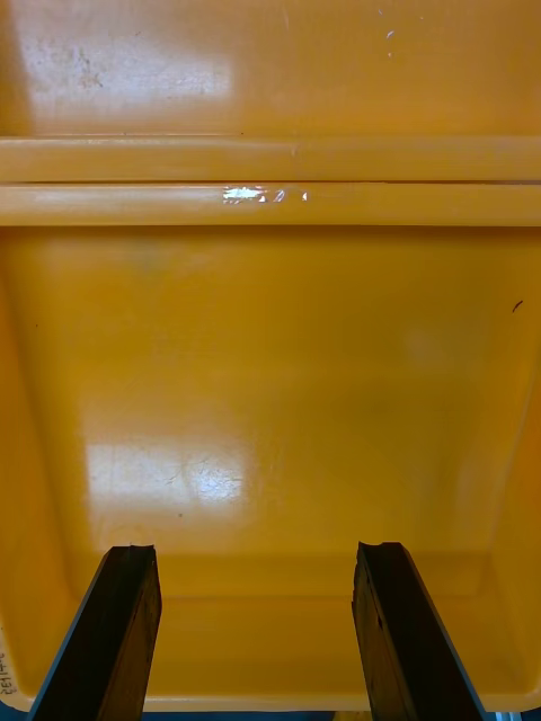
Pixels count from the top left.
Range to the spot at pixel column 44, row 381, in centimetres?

~25.8 centimetres

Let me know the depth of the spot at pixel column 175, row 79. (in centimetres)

~20.4 centimetres

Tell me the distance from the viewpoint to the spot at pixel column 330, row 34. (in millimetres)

~199 millimetres

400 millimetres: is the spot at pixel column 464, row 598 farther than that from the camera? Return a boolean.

false

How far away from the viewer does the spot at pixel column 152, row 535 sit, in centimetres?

~29.9 centimetres

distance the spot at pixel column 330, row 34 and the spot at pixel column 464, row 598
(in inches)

~14.3 inches

